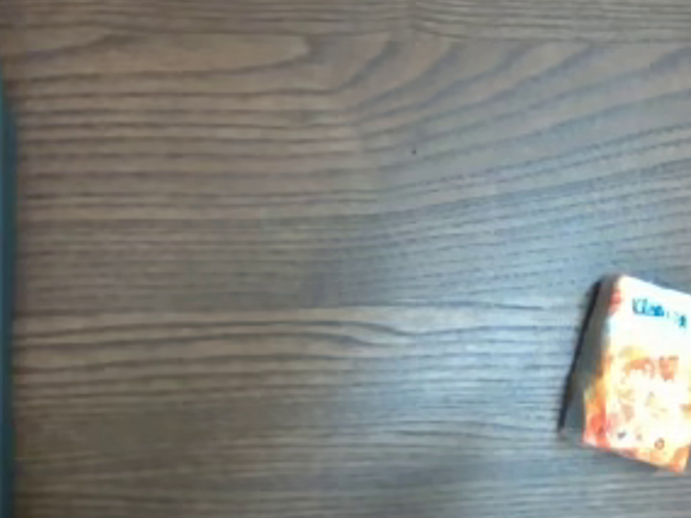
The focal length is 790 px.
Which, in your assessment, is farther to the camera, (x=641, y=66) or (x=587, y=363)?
(x=641, y=66)

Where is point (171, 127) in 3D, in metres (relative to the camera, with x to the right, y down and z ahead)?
(-0.072, -0.056, 0.368)

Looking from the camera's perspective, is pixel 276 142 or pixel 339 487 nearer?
pixel 339 487

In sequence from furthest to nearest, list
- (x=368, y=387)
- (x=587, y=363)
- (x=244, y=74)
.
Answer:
1. (x=244, y=74)
2. (x=368, y=387)
3. (x=587, y=363)

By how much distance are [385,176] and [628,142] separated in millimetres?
114

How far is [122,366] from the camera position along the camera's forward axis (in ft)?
1.156

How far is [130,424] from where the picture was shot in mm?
348

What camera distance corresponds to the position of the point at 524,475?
33.6 centimetres

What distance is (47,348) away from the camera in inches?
13.97

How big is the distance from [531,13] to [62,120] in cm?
21.2

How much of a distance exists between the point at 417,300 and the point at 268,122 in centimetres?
10.1

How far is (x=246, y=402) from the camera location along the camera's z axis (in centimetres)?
34.7

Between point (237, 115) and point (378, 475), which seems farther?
point (237, 115)

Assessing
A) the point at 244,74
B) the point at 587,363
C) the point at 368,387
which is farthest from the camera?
the point at 244,74

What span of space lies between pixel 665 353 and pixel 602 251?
5.9cm

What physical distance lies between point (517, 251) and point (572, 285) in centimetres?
3.0

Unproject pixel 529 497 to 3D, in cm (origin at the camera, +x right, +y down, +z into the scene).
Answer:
(8.1, 10.5, 33.5)

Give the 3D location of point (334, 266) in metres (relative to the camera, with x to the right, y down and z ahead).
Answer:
(-0.003, 0.004, 0.355)

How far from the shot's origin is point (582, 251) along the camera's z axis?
0.351 metres

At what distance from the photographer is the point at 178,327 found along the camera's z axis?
35.4 cm

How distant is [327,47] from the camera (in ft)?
1.218

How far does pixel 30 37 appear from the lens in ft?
1.236

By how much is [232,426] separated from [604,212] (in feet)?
0.625
